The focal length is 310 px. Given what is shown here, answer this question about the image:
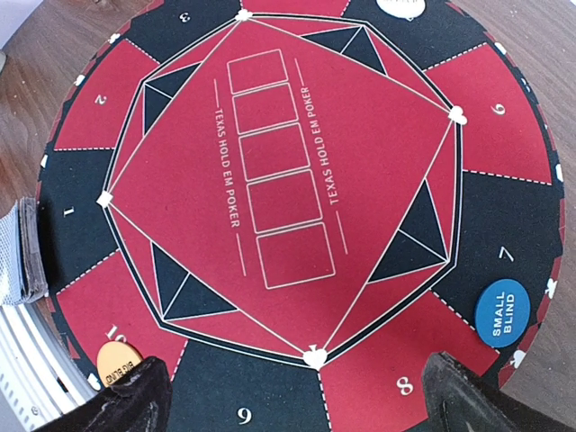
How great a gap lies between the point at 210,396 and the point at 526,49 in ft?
1.356

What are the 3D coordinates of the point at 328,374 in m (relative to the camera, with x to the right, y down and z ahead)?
(0.023, 0.105, 0.180)

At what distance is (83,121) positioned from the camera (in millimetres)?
240

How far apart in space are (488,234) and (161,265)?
0.766ft

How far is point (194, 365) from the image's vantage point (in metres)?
0.189

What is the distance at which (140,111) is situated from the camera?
0.233 m

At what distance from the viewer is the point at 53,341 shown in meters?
0.206

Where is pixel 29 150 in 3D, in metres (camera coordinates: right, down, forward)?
(-0.292, -0.070, 0.248)

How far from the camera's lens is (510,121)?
198 mm

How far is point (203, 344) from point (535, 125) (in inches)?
12.30

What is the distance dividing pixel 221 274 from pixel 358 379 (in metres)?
0.115

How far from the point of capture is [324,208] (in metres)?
0.201

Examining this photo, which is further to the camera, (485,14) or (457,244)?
(485,14)

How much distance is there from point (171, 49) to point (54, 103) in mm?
156

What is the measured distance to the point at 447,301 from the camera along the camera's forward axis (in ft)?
0.591

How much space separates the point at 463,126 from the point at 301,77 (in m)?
0.131

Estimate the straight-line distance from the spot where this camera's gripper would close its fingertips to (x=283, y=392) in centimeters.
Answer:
10.9

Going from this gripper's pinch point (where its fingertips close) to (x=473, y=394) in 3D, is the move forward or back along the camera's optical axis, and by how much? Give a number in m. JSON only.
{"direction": "back", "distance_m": 0.030}

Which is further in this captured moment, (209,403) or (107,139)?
(107,139)

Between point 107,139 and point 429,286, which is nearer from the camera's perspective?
point 429,286

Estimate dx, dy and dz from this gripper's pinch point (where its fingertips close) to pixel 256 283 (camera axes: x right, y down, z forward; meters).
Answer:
(-0.025, -0.009, 0.104)

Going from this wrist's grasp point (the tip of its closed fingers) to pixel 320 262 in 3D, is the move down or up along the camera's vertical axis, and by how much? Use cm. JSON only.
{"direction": "up", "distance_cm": 2.4}

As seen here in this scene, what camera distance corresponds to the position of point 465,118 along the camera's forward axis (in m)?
0.203

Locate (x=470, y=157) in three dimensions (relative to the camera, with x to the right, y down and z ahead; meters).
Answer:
(0.131, -0.042, 0.197)

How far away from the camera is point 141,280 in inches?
8.03
